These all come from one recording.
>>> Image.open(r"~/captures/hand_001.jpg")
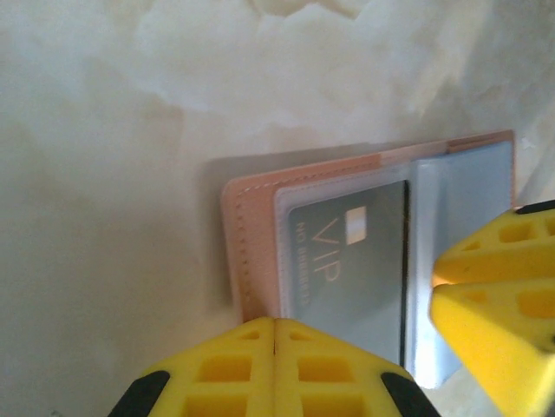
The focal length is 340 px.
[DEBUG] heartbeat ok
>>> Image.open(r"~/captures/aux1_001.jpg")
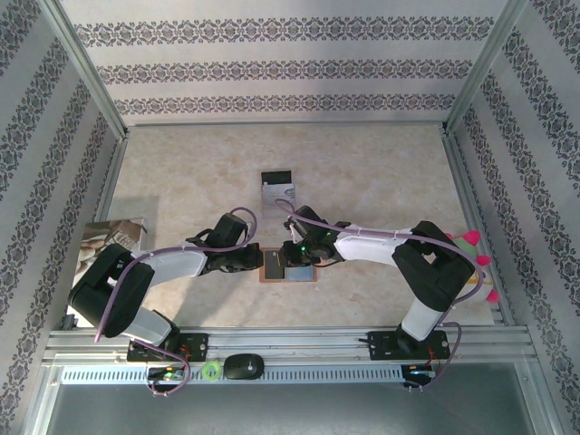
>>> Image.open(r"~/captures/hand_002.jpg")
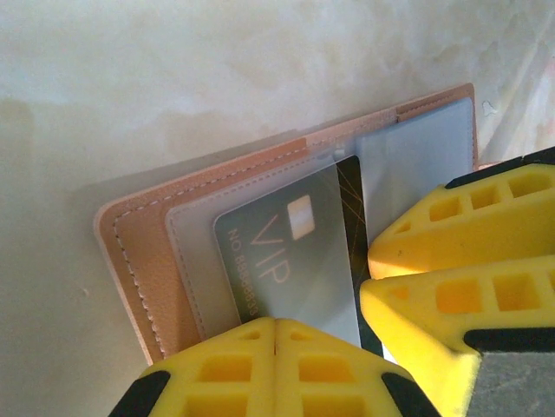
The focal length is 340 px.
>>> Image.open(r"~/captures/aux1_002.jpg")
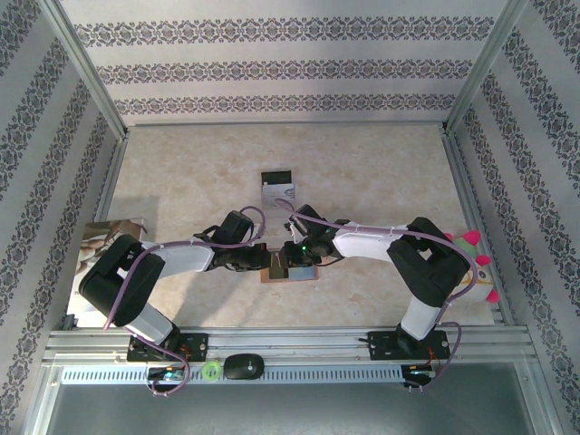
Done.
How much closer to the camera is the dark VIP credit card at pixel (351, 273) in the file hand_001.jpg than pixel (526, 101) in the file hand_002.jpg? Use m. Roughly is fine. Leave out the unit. 0.08
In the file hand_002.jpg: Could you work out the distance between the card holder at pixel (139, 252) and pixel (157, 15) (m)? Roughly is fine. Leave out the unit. 0.05
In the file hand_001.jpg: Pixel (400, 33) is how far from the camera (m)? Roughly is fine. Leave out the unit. 0.12
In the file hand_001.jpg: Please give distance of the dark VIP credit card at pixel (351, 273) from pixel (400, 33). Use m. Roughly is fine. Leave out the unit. 0.08
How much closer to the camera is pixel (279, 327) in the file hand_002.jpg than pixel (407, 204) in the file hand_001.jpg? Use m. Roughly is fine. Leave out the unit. 0.04
